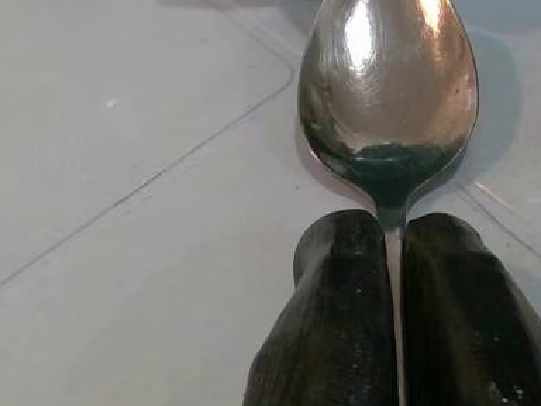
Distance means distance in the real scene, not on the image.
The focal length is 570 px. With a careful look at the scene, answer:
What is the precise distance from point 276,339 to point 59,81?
133mm

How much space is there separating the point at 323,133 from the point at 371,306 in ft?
0.21

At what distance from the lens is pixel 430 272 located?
0.08 m

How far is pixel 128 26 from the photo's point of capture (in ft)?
0.63

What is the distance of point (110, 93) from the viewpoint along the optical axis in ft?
0.54

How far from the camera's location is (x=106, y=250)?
127mm

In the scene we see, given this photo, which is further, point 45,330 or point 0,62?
point 0,62

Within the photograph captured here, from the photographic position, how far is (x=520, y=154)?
120 mm

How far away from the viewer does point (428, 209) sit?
0.400 ft

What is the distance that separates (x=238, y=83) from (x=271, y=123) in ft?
0.06

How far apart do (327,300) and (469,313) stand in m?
0.02

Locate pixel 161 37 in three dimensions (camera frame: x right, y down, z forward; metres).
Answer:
(-0.034, -0.052, 0.181)

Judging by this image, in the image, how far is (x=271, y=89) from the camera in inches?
5.82

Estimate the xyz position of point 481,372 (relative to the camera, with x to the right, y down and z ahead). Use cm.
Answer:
(2.3, 1.8, 5.9)

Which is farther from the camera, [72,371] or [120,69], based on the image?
[120,69]

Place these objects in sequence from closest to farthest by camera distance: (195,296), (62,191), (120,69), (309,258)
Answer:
(309,258)
(195,296)
(62,191)
(120,69)

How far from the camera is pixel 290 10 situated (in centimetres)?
17.7
